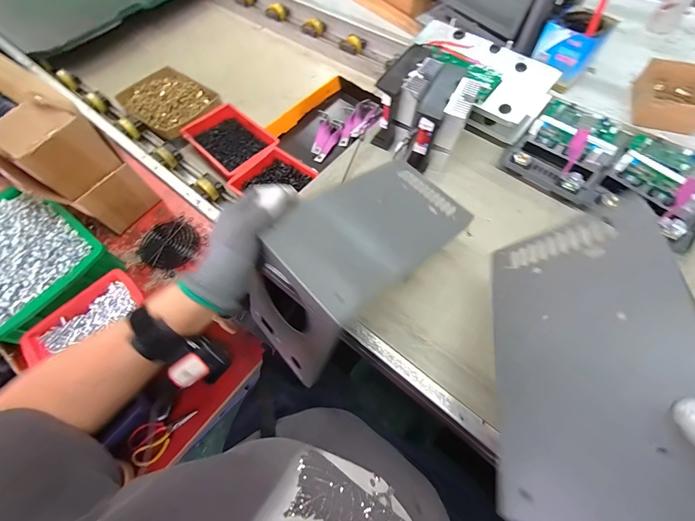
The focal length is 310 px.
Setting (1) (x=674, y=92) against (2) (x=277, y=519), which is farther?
(1) (x=674, y=92)

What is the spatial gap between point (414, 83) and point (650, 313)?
43.5 centimetres

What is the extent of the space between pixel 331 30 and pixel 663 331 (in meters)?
0.968

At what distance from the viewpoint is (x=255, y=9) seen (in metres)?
0.942

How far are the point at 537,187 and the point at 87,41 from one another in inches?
47.54

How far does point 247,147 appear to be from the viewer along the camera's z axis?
0.677 meters

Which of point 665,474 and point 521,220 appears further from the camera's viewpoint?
point 521,220

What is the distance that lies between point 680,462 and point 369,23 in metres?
0.987

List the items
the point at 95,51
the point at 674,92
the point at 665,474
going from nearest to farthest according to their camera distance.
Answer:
the point at 665,474 → the point at 674,92 → the point at 95,51

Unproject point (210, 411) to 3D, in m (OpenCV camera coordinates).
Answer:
(-0.352, 0.388, 0.793)

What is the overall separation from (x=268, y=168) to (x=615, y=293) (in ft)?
1.880

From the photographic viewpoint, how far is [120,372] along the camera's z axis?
295 millimetres

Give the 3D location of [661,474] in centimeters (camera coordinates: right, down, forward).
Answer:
(20.2, 13.8, 19.7)

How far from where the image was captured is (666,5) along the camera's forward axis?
2.202ft

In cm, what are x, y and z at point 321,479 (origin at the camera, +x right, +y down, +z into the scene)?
(-2.1, 17.3, 24.2)

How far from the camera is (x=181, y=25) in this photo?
0.950 m

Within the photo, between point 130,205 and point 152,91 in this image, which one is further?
point 152,91

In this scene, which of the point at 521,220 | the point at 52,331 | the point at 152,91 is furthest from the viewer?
the point at 152,91

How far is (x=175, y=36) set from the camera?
94.7 centimetres

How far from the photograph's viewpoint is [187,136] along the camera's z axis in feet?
2.159

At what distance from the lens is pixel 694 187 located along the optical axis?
1.387 feet

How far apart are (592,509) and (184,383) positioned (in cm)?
36.4

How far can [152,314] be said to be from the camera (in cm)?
30.3
